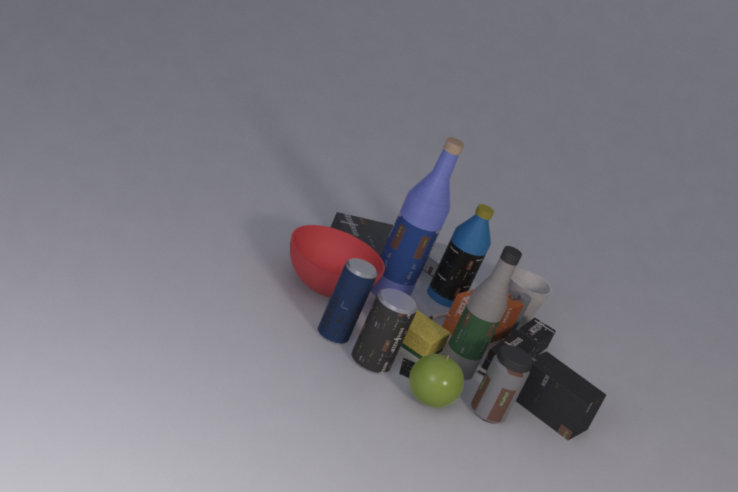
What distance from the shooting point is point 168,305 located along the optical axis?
2.25m

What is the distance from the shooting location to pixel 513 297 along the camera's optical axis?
2.56 meters

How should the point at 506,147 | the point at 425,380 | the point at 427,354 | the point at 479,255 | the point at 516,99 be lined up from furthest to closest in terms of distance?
1. the point at 516,99
2. the point at 506,147
3. the point at 479,255
4. the point at 427,354
5. the point at 425,380

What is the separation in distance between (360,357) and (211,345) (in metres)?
0.24

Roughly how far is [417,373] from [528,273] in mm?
483

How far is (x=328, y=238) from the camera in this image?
253.7 centimetres

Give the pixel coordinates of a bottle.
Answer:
[418,224]

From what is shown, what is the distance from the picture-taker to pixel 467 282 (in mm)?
2578

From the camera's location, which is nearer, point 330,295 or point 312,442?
point 312,442

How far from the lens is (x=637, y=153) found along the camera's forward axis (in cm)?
370.0

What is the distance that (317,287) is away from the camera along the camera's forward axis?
242.0 centimetres

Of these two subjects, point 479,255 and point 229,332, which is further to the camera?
point 479,255

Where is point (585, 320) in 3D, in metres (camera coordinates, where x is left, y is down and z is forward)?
(-0.402, 0.138, 2.758)

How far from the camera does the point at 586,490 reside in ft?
7.37

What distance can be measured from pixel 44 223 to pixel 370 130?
100.6 cm

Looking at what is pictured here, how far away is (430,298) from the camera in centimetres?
259.8

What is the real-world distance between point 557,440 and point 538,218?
0.84m

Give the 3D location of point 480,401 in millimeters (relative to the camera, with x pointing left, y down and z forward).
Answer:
(-173, 241, 2298)
